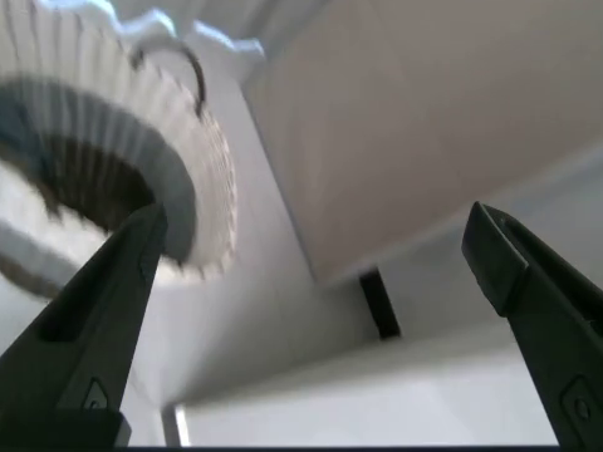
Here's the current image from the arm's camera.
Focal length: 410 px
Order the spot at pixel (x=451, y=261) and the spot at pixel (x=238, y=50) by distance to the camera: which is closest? the spot at pixel (x=451, y=261)
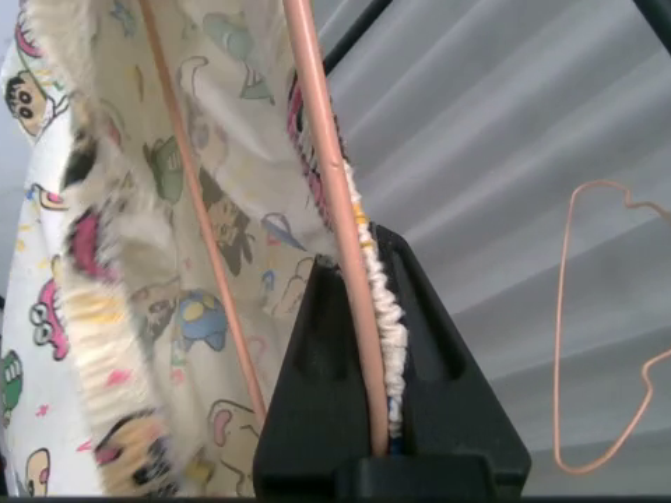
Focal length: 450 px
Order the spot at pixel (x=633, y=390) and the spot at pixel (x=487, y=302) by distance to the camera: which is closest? the spot at pixel (x=633, y=390)
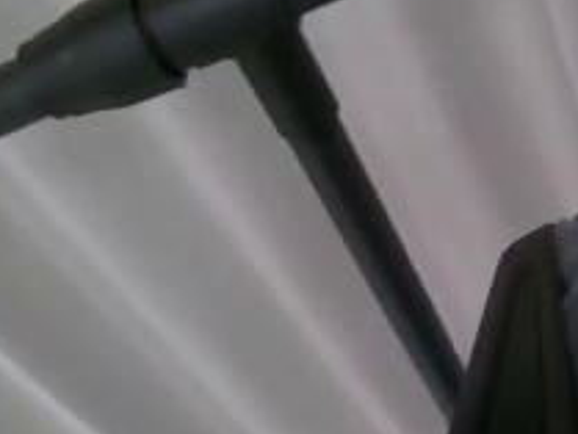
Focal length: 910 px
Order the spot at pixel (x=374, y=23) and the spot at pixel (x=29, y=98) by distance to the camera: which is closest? the spot at pixel (x=29, y=98)
